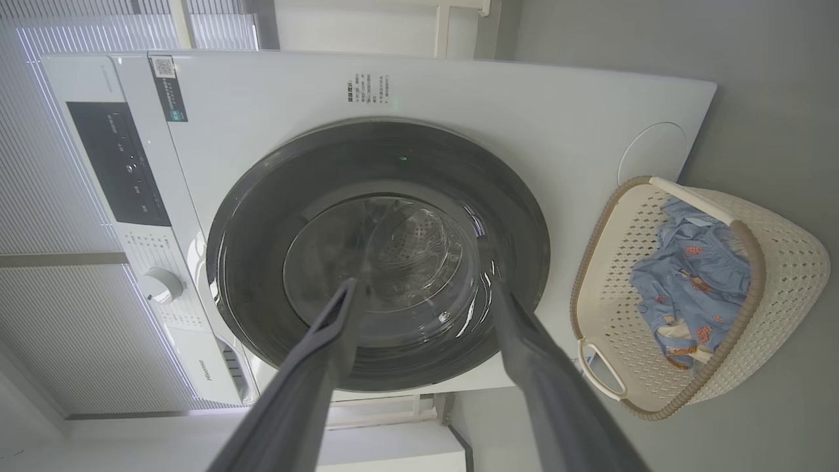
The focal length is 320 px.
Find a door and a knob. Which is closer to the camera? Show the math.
Door: pixel (262, 216), depth ≈ 37.8 cm
Knob: pixel (160, 284), depth ≈ 43.4 cm
Compare the depths: 37.8 < 43.4
Closer: door
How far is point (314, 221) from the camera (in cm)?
42.1
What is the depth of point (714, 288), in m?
0.363
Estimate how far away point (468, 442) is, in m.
1.566
